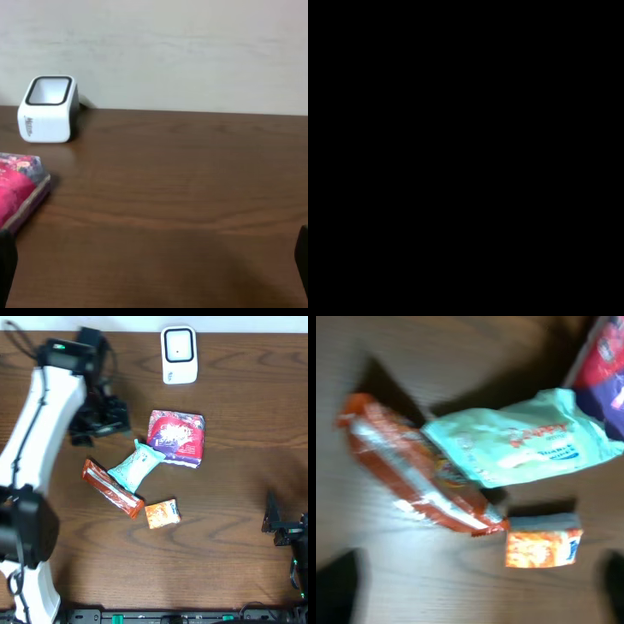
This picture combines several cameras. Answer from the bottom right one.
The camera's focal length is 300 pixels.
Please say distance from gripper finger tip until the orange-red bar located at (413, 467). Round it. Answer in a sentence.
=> Measured at the fingertips, my distance to the orange-red bar located at (413, 467) is 14 cm.
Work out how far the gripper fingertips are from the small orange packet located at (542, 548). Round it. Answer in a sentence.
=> Measured from the fingertips, the small orange packet located at (542, 548) is 21 cm away.
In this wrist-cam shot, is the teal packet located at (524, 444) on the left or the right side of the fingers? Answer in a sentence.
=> From the hand's current position, the teal packet located at (524, 444) is to the right.
